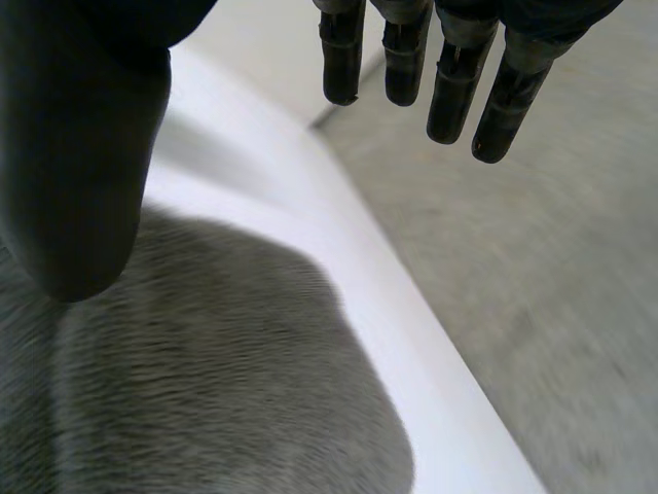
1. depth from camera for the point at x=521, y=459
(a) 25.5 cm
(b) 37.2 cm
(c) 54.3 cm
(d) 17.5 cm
c
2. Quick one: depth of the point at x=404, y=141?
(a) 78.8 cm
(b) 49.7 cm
a
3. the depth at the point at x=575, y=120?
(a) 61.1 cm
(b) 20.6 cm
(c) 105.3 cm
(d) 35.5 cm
a
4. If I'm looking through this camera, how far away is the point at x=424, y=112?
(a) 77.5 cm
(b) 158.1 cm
a
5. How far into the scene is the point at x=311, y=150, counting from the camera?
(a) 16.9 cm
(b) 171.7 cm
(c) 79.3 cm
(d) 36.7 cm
c
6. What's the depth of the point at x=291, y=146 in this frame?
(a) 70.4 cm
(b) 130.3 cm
a
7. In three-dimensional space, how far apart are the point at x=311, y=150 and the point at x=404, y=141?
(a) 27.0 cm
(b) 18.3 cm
b
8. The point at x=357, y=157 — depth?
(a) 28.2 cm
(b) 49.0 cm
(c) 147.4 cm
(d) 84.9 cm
d
